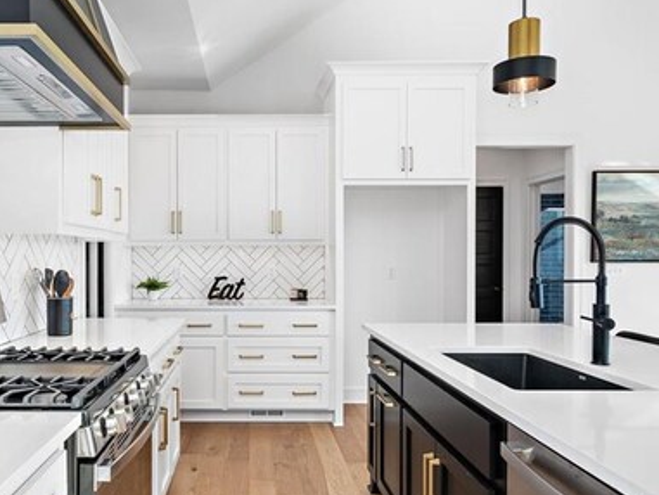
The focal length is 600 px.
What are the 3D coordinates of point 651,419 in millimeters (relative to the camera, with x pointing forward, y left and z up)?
(1427, -696, -380)

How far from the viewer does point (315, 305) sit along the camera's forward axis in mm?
4624

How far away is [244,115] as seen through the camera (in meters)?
4.99

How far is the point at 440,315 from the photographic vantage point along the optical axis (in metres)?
5.51

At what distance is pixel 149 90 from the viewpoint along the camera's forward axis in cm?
516

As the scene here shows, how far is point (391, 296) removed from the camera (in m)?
5.53

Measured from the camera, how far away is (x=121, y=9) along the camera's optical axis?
3259mm

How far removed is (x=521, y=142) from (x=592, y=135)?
0.68 m

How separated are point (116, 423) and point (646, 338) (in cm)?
255

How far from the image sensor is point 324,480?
342 centimetres

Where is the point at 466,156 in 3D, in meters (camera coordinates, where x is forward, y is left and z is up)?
(4.72, -0.99, 0.67)

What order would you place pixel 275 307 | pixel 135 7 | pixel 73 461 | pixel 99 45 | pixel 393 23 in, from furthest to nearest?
pixel 393 23, pixel 275 307, pixel 135 7, pixel 99 45, pixel 73 461

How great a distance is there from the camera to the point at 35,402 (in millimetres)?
1334

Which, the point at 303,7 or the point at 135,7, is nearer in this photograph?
the point at 135,7

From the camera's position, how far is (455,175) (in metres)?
4.72

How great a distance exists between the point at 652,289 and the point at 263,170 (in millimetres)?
3673

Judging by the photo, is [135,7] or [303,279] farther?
[303,279]

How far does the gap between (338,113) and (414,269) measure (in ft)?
5.49

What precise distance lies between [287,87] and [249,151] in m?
0.87

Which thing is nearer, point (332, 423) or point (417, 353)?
point (417, 353)

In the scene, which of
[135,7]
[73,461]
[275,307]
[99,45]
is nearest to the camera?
[73,461]

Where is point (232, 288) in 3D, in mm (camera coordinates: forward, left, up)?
(4892, 806, -336)

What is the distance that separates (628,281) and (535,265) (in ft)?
13.3
